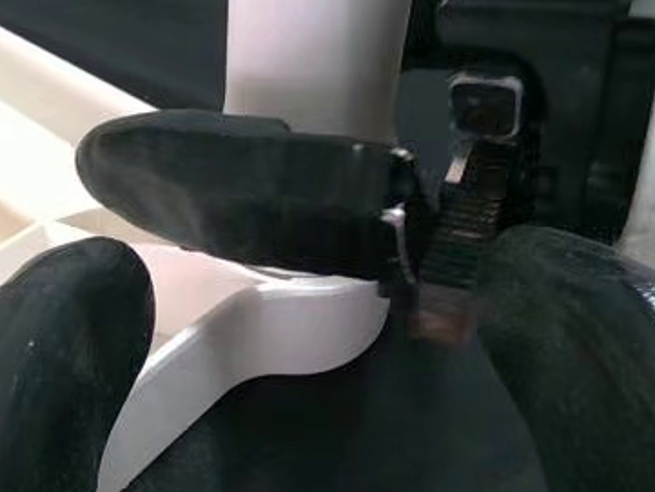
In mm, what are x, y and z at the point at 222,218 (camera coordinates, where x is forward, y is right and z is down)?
(131, -19, -5)

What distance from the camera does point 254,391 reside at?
17.5 cm

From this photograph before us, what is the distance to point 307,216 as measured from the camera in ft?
0.404

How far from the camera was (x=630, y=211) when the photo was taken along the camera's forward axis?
12.1 centimetres

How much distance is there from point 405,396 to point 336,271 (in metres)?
0.064

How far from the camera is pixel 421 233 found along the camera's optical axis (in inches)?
5.03

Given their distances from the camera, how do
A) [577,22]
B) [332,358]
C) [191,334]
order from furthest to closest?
1. [332,358]
2. [191,334]
3. [577,22]

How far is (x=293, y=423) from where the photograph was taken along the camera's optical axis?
6.75 inches

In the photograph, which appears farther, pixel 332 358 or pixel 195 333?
pixel 332 358

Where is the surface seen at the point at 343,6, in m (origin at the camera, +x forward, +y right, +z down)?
(0.136, 0.003, -0.045)

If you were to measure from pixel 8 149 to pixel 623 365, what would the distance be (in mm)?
185

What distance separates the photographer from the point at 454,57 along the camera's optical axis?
129mm

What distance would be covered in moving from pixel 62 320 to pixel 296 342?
9.3cm

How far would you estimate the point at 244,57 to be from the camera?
146 millimetres

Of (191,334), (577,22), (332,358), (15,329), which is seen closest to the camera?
(15,329)

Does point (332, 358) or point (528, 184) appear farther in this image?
point (332, 358)

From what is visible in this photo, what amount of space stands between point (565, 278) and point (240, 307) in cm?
8.2

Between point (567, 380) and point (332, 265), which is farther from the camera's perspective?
point (332, 265)

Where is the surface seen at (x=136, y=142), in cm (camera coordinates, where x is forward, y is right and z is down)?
(13.8, -3.7, -2.0)

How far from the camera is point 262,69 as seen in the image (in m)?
0.144

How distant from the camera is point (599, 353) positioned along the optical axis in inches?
2.86

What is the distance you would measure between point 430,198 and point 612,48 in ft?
0.121

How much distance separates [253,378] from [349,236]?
0.221 ft
